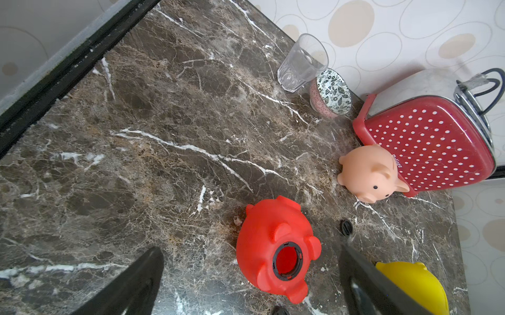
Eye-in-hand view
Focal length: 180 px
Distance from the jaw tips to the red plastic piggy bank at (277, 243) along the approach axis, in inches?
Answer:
3.4in
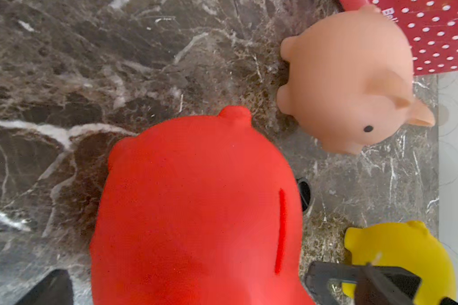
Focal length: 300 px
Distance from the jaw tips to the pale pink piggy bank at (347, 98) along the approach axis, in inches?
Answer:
6.1in
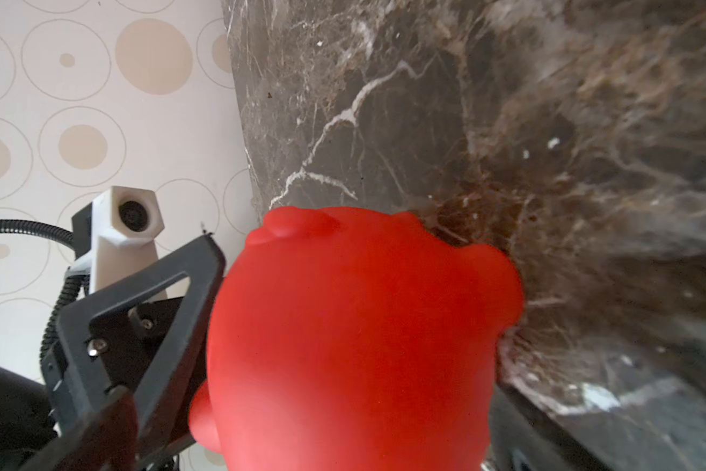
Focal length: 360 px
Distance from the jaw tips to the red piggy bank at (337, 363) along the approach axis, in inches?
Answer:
0.2in
